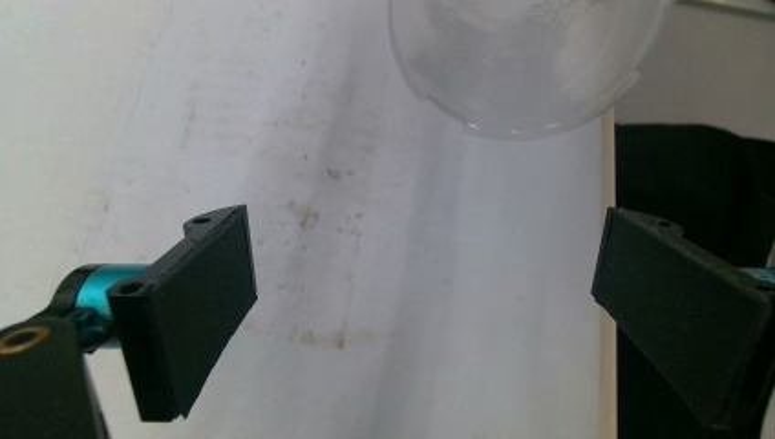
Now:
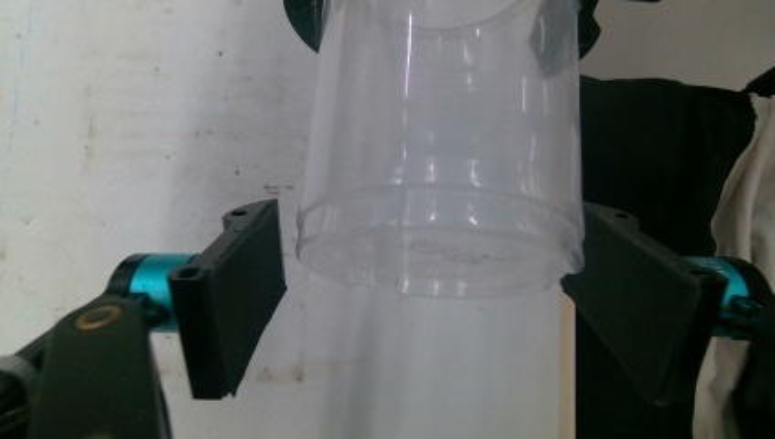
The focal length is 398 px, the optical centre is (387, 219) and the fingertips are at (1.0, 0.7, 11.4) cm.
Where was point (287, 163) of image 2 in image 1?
[350, 153]
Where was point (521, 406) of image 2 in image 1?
[559, 403]
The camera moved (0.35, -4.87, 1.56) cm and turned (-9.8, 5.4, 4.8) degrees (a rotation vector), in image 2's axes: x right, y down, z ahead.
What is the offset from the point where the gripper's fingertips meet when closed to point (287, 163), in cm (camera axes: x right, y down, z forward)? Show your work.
In image 1: (350, 153)
Lens distortion: small
Without the rotation = (350, 153) rotated by (9.8, -5.4, -4.8) degrees = (300, 84)
Parallax in y = 84 − 163 = -79 px
Pixels from centre = 84 − 219 = -135 px
Depth = (focal length × move down − pixels from centre × move ahead) ÷ parallax = (398 × (-4.87) − (-135) × 1.56) ÷ (-79) = (-1938.26 − (-210.6)) ÷ (-79) = -1727.66 ÷ (-79) = 21.9 cm
Right of the camera = (x − centre x) × depth ÷ focal length = (287 − 387) × 21.9 ÷ 398 = -5.5 cm
Down from the camera = (y − centre y) × depth ÷ focal length = (163 − 219) × 21.9 ÷ 398 = -3.1 cm
Offset = (right, down, depth) − fingertips = (-5.5, -3.1, 21.9) − (1.0, 0.7, 11.4) = (-6.5, -3.8, 10.5) cm
Between the fingers? no
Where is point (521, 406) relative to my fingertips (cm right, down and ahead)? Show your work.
In image 1: (559, 403)
Lens distortion: small
Without the rotation = (559, 403) rotated by (9.8, -5.4, -4.8) degrees = (518, 309)
Parallax in y = 309 − 406 = -97 px
Pixels from centre = 309 − 219 = 90 px
Depth = (focal length × move down − pixels from centre × move ahead) ÷ parallax = (398 × (-4.87) − 90 × 1.56) ÷ (-97) = (-1938.26 − 140.4) ÷ (-97) = -2078.66 ÷ (-97) = 21.4 cm
Right of the camera ≈ 7.3 cm
Down from the camera ≈ 10.2 cm
Offset = (right, down, depth) − fingertips = (7.3, 10.2, 21.4) − (1.0, 0.7, 11.4) = (6.3, 9.5, 10.0) cm
Between the fingers? no
